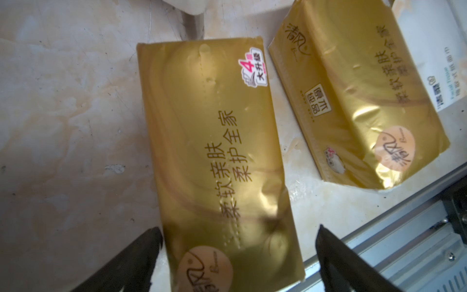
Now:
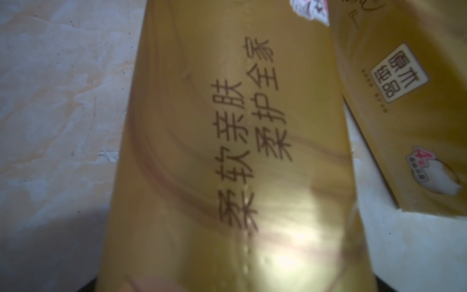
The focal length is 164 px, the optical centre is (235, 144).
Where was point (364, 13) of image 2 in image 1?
[300, 53]
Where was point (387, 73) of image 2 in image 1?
[313, 98]
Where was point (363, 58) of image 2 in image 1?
[300, 83]
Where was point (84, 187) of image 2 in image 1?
[99, 196]
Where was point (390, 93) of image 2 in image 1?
[315, 111]
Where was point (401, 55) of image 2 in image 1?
[319, 90]
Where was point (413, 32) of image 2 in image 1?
[324, 79]
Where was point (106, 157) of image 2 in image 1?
[111, 170]
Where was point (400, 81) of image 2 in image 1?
[319, 105]
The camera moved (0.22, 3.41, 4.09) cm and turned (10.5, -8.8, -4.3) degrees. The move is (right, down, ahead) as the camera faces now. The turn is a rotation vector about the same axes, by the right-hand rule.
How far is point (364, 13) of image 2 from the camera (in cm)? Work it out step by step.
Same point in image 1: (300, 53)
Lens distortion: small, but non-square pixels can throw off triangulation
Estimated depth ≈ 10.2 cm
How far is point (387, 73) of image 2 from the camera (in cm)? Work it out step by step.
Same point in image 1: (313, 98)
Lens distortion: small
With the camera's turn undone = (313, 98) rotated by (-10.5, 8.8, 4.3) degrees = (346, 134)
Disparity in y = 134 - 73 = 61 px
Pixels from centre = 134 - 144 = -10 px
Depth = (focal length · move down - pixels from centre · move ahead) / disparity = (164 · 3.41 - (-10) · 4.09) / 61 = (559.24 - (-40.9)) / 61 = 600.14 / 61 = 9.8 cm
